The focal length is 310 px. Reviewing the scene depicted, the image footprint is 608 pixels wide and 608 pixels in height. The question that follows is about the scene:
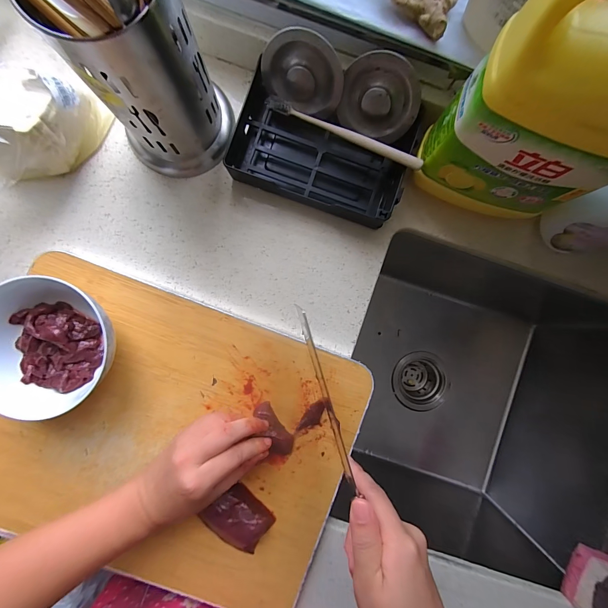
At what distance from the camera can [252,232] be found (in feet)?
1.17

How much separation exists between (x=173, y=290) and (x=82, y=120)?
0.665 ft

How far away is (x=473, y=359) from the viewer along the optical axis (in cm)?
65.6

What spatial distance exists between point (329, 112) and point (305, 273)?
17.4 cm

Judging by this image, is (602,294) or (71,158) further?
(602,294)

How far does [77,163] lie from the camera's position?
1.136ft

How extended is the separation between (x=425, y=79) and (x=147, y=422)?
1.495 ft

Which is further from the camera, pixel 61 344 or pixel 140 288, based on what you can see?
pixel 140 288

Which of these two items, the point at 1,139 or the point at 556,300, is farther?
the point at 556,300

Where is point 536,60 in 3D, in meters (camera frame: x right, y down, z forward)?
(0.136, -0.143, 0.181)

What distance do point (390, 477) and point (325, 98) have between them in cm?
60.2

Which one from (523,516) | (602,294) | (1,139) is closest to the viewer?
(1,139)

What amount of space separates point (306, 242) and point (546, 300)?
0.48 m

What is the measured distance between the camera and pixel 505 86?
197 mm

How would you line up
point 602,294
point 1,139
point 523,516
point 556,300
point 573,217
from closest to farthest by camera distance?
point 1,139 < point 573,217 < point 602,294 < point 523,516 < point 556,300

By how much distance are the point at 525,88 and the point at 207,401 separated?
1.223ft

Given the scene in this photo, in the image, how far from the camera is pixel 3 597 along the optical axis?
224mm

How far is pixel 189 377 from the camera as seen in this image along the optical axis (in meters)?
0.34

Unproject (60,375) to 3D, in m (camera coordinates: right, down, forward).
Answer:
(-0.236, 0.070, 0.299)

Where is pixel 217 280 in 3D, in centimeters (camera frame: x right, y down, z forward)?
(-9.9, -2.7, 35.4)

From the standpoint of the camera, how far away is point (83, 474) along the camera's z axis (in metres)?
0.33

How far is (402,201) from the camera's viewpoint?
1.169 feet

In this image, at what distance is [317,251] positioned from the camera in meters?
0.36
